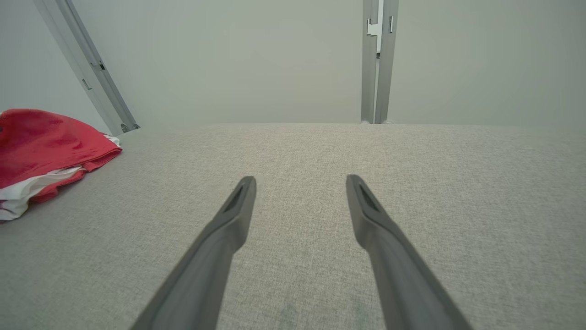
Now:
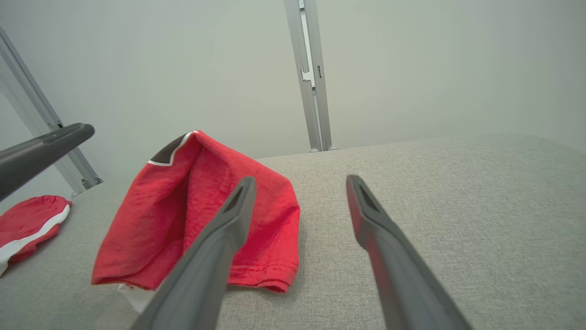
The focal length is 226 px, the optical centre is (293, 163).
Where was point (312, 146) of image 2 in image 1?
[363, 117]
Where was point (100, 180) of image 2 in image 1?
[138, 127]
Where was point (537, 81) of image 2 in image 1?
out of view
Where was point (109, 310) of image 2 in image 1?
[117, 284]
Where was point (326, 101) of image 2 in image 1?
[391, 64]
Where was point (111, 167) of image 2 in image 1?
[148, 115]
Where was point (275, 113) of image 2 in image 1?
[327, 73]
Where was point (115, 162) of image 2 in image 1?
[152, 110]
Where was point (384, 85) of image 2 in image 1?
[472, 51]
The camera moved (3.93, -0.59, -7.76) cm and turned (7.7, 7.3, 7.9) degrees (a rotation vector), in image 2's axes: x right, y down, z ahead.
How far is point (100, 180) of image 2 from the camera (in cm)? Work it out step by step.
In image 1: (138, 127)
Lens distortion: small
Without the rotation = (138, 127) rotated by (-7.7, -7.3, -7.9) degrees = (91, 181)
Disparity in x = 91 - 100 = -9 px, too small to triangulate
Depth ≈ 97.6 cm
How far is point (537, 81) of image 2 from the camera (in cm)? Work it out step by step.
In image 1: out of view, so can't triangulate
Depth ≈ 59.2 cm
